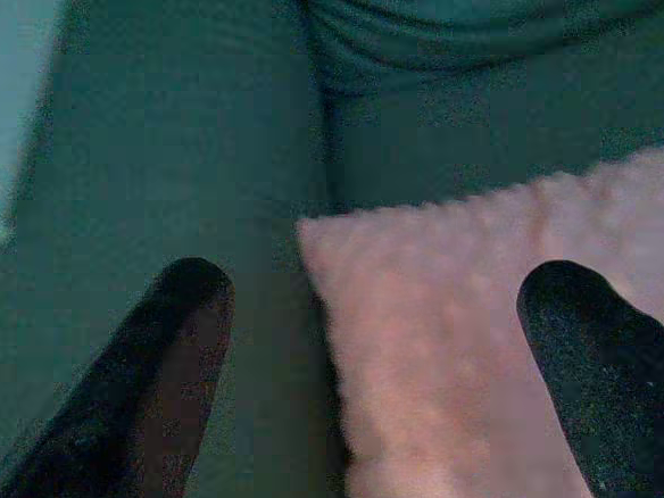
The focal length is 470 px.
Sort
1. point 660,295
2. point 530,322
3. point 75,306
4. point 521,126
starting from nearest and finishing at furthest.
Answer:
point 530,322, point 660,295, point 75,306, point 521,126

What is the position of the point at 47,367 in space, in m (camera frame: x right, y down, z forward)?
(-0.122, 0.051, 0.201)

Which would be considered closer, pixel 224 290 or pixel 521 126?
pixel 224 290

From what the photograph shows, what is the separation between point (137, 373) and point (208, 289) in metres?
0.03

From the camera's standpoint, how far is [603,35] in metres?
0.35

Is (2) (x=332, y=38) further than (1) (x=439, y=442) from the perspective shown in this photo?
Yes

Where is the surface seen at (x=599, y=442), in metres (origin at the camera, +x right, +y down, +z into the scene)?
(0.043, 0.031, 0.073)

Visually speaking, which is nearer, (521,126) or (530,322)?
(530,322)

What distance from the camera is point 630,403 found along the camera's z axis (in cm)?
6.6

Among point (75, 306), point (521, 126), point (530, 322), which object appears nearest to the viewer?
point (530, 322)

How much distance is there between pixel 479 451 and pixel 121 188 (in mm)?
209

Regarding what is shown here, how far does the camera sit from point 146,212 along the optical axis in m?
0.24

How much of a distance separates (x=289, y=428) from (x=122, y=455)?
0.488 ft

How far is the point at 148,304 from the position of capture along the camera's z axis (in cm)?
8.3

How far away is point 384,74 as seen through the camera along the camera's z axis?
40.1 centimetres

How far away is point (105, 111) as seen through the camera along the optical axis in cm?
27.5

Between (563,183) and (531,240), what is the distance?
0.04 meters

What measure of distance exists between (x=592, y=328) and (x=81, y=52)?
0.35 m

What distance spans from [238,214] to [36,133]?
0.14m

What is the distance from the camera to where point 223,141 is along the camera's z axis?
0.27 m

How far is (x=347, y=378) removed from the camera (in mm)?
206

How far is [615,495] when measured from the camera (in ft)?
0.23

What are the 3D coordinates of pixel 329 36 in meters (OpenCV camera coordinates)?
(-0.002, -0.184, 0.403)
